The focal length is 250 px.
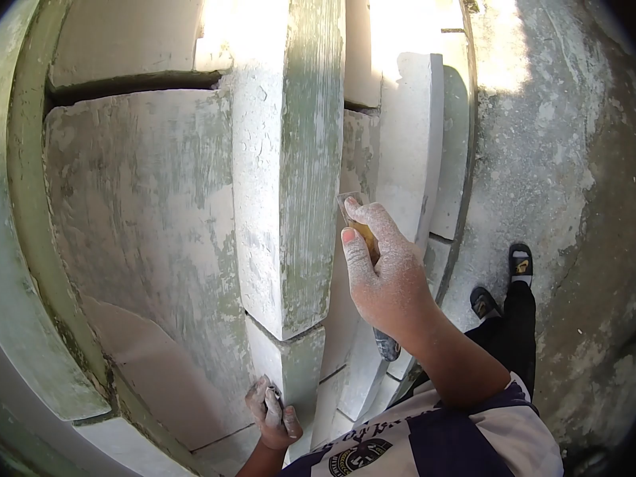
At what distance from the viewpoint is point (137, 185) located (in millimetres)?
175

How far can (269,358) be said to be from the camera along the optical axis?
0.293 metres

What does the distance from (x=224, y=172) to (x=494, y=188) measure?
1073 mm

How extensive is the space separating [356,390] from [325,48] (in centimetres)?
76.1

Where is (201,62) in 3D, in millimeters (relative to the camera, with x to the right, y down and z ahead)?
(-113, -175, 174)

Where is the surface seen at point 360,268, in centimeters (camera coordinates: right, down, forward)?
(3.8, 2.6, 21.4)

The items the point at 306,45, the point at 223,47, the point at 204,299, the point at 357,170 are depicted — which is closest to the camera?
the point at 306,45

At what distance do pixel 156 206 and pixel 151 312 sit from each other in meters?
0.120

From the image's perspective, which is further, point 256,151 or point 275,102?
point 256,151

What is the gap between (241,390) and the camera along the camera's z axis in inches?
13.78

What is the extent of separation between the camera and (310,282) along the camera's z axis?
255mm

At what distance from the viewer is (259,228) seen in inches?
8.97

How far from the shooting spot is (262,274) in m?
0.243

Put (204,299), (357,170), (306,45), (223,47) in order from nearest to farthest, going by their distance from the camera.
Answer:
(306,45), (223,47), (204,299), (357,170)

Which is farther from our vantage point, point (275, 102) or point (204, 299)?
point (204, 299)

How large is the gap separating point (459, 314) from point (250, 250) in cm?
120.1

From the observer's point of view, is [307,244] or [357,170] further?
[357,170]

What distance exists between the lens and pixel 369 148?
1.295 ft

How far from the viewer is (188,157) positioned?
204 millimetres

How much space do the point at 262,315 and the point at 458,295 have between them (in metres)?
1.123

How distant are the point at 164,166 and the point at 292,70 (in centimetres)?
14.4

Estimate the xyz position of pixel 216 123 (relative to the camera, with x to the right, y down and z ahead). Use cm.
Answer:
(-10.1, -11.6, 21.1)

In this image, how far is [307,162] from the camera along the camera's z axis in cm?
20.2
